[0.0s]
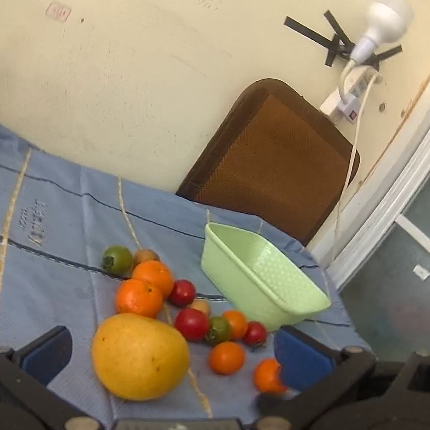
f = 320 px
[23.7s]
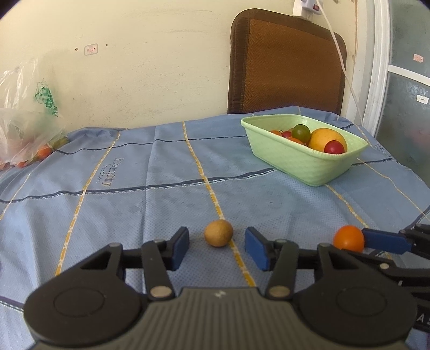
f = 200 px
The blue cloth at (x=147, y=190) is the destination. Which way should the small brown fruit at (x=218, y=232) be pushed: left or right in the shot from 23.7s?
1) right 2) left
2
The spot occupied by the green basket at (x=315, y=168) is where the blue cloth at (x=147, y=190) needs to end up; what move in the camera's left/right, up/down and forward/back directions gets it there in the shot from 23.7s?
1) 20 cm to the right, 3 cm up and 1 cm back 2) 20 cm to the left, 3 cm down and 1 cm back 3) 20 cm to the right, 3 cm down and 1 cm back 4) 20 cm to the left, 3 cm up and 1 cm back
1
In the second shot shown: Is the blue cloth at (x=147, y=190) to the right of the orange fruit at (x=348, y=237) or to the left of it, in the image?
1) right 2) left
2
